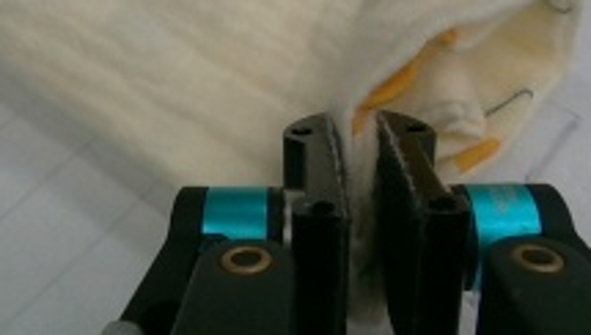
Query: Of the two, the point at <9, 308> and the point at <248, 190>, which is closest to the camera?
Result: point at <248, 190>
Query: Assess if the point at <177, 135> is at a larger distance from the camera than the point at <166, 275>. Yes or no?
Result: Yes.
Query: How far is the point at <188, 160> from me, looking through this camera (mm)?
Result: 107
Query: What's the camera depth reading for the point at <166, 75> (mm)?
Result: 120
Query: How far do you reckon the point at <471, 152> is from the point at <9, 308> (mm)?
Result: 89
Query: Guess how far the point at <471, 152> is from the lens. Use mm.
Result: 102
